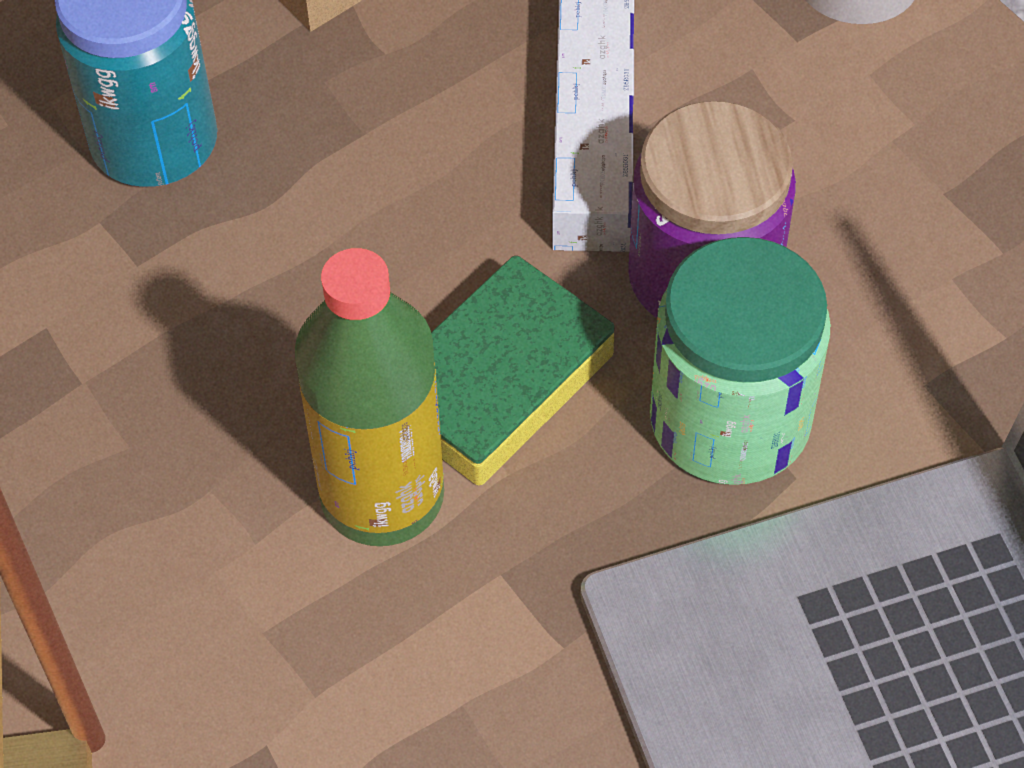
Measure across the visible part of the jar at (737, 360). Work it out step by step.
True size: about 8.3 cm
Endpoints: (655, 351), (822, 370)
Size in the image = sqrt((822 - 655)^2 + (370 - 351)^2) = 168 px
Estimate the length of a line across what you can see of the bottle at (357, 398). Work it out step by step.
True size: about 6.3 cm
Endpoints: (303, 403), (436, 391)
Size in the image = sqrt((436 - 303)^2 + (403 - 391)^2) = 134 px
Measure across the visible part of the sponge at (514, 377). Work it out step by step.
True size: about 7.7 cm
Endpoints: (451, 314), (552, 415)
Size in the image = sqrt((552 - 451)^2 + (415 - 314)^2) = 143 px
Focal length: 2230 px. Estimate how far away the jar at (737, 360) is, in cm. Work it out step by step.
Depth = focal length * true size / size in the image = 2230 * 8.3 / 168 = 110.2 cm
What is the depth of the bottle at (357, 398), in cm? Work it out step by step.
Depth = focal length * true size / size in the image = 2230 * 6.3 / 134 = 104.8 cm
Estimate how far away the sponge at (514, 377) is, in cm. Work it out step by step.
Depth = focal length * true size / size in the image = 2230 * 7.7 / 143 = 120.1 cm
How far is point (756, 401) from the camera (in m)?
1.089
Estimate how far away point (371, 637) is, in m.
1.122
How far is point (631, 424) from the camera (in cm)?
118.6
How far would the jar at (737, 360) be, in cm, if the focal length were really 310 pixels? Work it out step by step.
Depth = focal length * true size / size in the image = 310 * 8.3 / 168 = 15.3 cm
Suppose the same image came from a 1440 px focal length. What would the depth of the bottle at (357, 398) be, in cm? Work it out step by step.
Depth = focal length * true size / size in the image = 1440 * 6.3 / 134 = 67.7 cm
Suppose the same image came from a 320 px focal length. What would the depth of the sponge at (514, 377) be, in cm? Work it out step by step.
Depth = focal length * true size / size in the image = 320 * 7.7 / 143 = 17.2 cm
